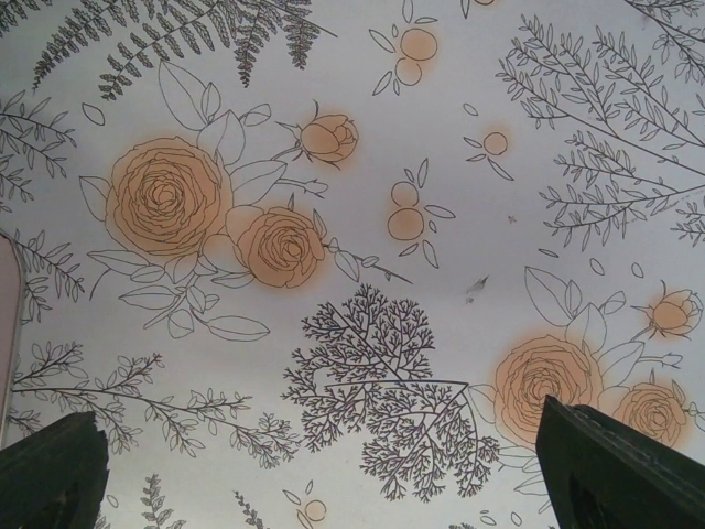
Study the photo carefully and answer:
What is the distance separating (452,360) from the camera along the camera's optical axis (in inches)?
6.55

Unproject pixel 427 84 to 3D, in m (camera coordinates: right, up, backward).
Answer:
(0.026, 0.062, -0.164)

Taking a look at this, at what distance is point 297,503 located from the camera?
15.9cm

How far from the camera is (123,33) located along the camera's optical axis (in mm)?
149

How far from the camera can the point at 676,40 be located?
177 mm

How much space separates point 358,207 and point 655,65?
120 mm

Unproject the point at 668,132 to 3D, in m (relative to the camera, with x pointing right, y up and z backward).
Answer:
(0.113, 0.047, -0.177)

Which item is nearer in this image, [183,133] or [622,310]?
[183,133]

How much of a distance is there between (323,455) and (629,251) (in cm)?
13.1

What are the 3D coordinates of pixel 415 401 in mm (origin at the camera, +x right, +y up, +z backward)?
(22, -47, -165)

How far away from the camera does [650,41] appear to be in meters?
0.176

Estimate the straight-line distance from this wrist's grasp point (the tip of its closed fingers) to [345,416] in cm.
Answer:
6.8

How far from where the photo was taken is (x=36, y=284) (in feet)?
0.479

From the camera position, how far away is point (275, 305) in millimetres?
157

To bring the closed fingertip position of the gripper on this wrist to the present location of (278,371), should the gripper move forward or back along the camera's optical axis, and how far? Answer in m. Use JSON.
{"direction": "forward", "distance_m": 0.063}

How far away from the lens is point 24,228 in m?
0.145

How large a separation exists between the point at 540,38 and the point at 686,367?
130 millimetres

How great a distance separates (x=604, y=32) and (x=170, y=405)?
0.652ft

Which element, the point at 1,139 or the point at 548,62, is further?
the point at 548,62

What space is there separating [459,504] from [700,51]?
0.184 m

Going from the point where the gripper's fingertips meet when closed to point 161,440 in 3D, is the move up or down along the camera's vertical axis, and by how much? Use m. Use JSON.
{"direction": "down", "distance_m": 0.024}

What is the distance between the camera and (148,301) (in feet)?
0.496

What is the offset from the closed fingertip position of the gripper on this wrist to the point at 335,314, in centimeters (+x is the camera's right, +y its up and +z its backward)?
(-0.2, 1.8, -6.5)

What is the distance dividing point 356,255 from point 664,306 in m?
0.115
